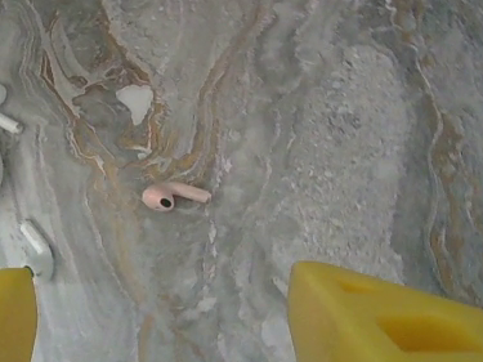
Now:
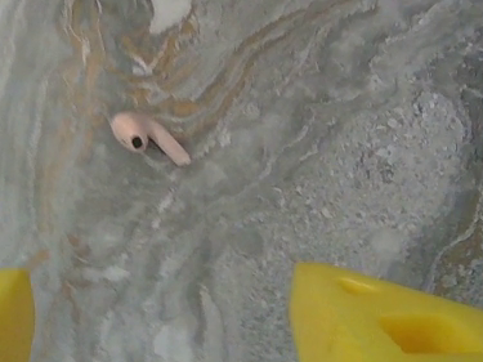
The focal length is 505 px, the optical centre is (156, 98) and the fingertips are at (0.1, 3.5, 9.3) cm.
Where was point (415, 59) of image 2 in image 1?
[325, 33]
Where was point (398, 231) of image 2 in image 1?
[388, 156]
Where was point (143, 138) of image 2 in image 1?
[169, 198]
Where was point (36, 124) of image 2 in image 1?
[95, 231]
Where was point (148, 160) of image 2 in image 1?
[183, 211]
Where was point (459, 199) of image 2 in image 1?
[417, 108]
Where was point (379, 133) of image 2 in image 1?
[331, 97]
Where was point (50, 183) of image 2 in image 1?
[127, 266]
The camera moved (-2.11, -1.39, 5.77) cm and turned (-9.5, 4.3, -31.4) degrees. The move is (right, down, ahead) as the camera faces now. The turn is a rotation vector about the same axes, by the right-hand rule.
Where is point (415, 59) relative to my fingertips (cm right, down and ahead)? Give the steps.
Same point in image 1: (325, 33)
Lens distortion: small
With the camera's turn undone = (325, 33) rotated by (9.5, -4.3, 31.4) degrees = (320, 41)
Parallax in x = 320 - 415 = -95 px
Pixels from centre = 320 - 156 = 164 px
Depth = (focal length * move right - pixels from centre * move ahead) / parallax = (505 * (-2.11) - 164 * 5.77) / (-95) = (-1065.55 - 946.28) / (-95) = -2011.83 / (-95) = 21.2 cm
Right of the camera = (x - centre x) * depth / focal length = (415 - 156) * 21.2 / 505 = 10.9 cm
Down from the camera = (y - centre y) * depth / focal length = (59 - 98) * 21.2 / 505 = -1.6 cm
Offset = (right, down, depth) - fingertips = (10.9, -1.6, 21.2) - (0.1, 3.5, 9.3) = (10.8, -5.1, 11.9) cm
Between the fingers? no
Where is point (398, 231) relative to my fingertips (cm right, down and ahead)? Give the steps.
Same point in image 1: (388, 156)
Lens distortion: small
With the camera's turn undone = (388, 156) rotated by (9.5, -4.3, 31.4) degrees = (302, 172)
Parallax in x = 302 - 398 = -96 px
Pixels from centre = 302 - 156 = 146 px
Depth = (focal length * move right - pixels from centre * move ahead) / parallax = (505 * (-2.11) - 146 * 5.77) / (-96) = (-1065.55 - 842.42) / (-96) = -1907.97 / (-96) = 19.9 cm
Right of the camera = (x - centre x) * depth / focal length = (398 - 156) * 19.9 / 505 = 9.5 cm
Down from the camera = (y - centre y) * depth / focal length = (231 - 98) * 19.9 / 505 = 5.2 cm
Offset = (right, down, depth) - fingertips = (9.5, 5.2, 19.9) - (0.1, 3.5, 9.3) = (9.4, 1.7, 10.6) cm
Between the fingers? no
